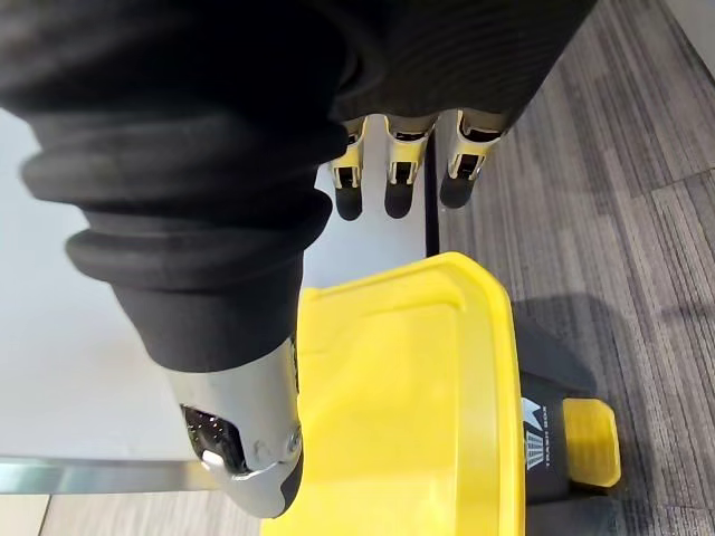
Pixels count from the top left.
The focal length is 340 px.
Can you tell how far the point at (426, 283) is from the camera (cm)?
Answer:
29.6 cm.
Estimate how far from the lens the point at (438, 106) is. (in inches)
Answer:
3.0 in.
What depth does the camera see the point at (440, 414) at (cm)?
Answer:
25.4 cm.
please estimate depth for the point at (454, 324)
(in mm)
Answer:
269 mm.
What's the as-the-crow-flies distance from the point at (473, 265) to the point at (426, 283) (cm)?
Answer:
4.4 cm.
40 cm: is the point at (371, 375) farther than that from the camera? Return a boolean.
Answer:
False
